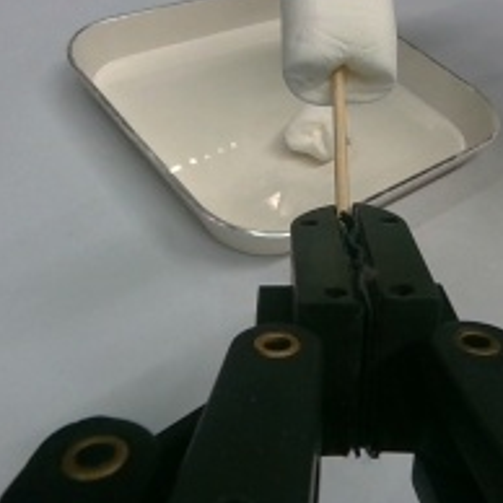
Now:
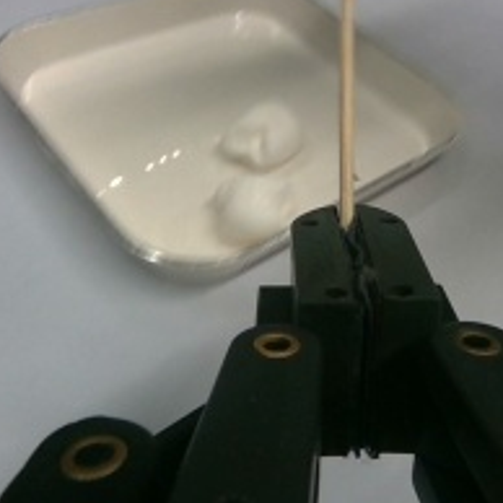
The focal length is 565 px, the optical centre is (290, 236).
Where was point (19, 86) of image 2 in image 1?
[93, 76]
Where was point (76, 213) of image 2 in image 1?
[154, 190]
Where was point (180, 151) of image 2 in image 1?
[246, 139]
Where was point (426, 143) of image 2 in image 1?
[464, 143]
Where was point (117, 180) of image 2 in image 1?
[190, 162]
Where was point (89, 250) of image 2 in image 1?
[168, 222]
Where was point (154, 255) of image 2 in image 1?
[225, 229]
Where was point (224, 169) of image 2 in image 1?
[284, 157]
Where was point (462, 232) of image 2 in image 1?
[500, 221]
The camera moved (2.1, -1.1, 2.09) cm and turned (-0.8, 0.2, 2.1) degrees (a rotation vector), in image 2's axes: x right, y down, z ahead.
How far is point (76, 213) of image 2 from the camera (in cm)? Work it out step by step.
Same point in image 1: (154, 190)
Lens distortion: small
Corrected for the turn = (154, 190) rotated by (0.8, -0.2, -2.1) degrees = (150, 187)
Shift in x = 150 - 76 = 74 px
Pixels from centre = 150 - 290 = -140 px
Depth = (focal length × move right - pixels from centre × move ahead) / shift = (565 × 2.1 - (-140) × 2.09) / 74 = (1186.5 - (-292.6)) / 74 = 1479.1 / 74 = 20.0 cm
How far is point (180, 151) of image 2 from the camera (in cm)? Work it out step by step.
Same point in image 1: (246, 139)
Lens distortion: small
Corrected for the turn = (246, 139) rotated by (0.8, -0.2, -2.1) degrees = (240, 133)
Shift in x = 240 - 180 = 60 px
Pixels from centre = 240 - 290 = -50 px
Depth = (focal length × move right - pixels from centre × move ahead) / shift = (565 × 2.1 - (-50) × 2.09) / 60 = (1186.5 - (-104.5)) / 60 = 1291 / 60 = 21.5 cm
